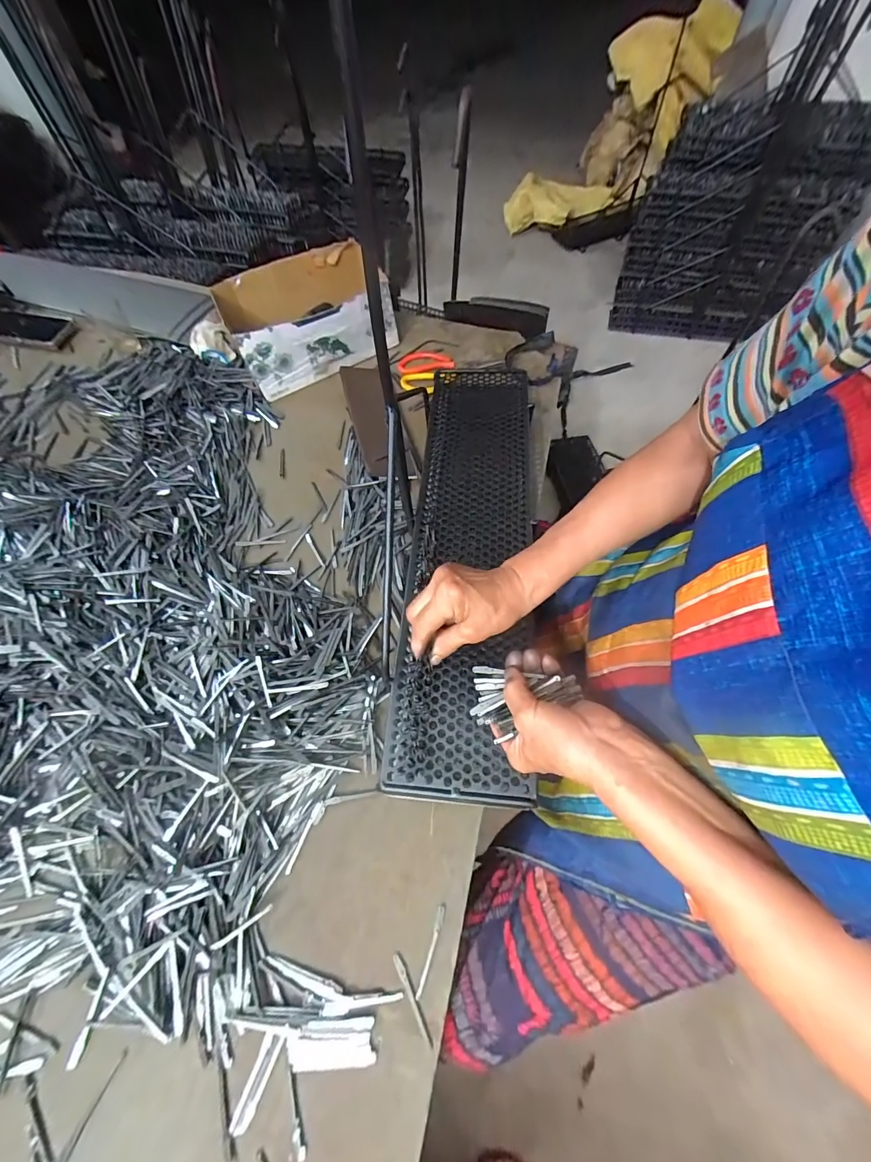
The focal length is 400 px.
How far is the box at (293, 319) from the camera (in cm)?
74.2
